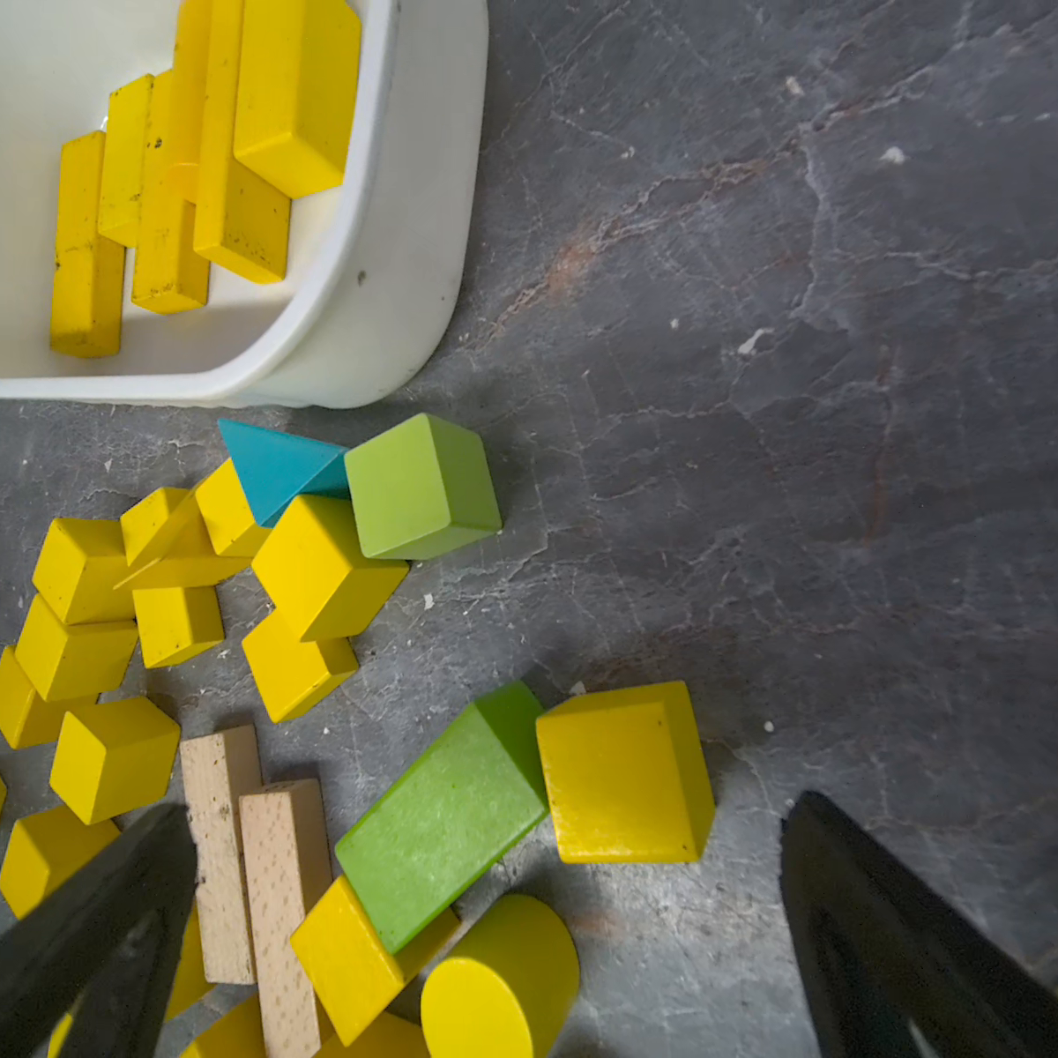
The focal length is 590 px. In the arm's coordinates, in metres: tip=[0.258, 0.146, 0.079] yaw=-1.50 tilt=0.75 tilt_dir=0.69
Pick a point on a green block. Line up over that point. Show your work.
Green block: at (466, 799)
Where the gripper would land: (570, 781)
Offset right in the picture ≈ -0.027 m
Offset up in the picture ≈ -0.008 m
Picture right, in the arm's axes = (cos(yaw), sin(yaw)) = (cos(-1.50), sin(-1.50)) = (0.071, -0.997)
Picture up, in the arm's axes = (-sin(yaw), cos(yaw)) = (0.997, 0.071)
Move = offset right × picture right + offset up × picture up = -0.027 × (0.071, -0.997) + (-0.008) × (0.997, 0.071) = (-0.010, 0.026) m
New position = tip + move = (0.258, 0.146) + (-0.010, 0.026) = (0.248, 0.172) m
Distance to move = √((-0.010)² + 0.026²) = 0.028 m
Already lined up (within 0.02 m)? 0.028 ≥ 0.02, so no
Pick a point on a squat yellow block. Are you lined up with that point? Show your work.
Squat yellow block: at (114, 762)
Where the gripper would land: (570, 781)
Offset right in the picture ≈ -0.177 m
Offset up in the picture ≈ -0.020 m, ignoring height (the point only appears above the landing spot because of the viewpoint)
Picture right, in the arm's axes = (cos(yaw), sin(yaw)) = (cos(-1.50), sin(-1.50)) = (0.071, -0.997)
Picture up, in the arm's axes = (-sin(yaw), cos(yaw)) = (0.997, 0.071)
Move = offset right × picture right + offset up × picture up = -0.177 × (0.071, -0.997) + (-0.020) × (0.997, 0.071) = (-0.033, 0.175) m
New position = tip + move = (0.258, 0.146) + (-0.033, 0.175) = (0.225, 0.321) m
Distance to move = √((-0.033)² + 0.175²) = 0.178 m
Lined up (within 0.02 m)? 0.178 ≥ 0.02, so no
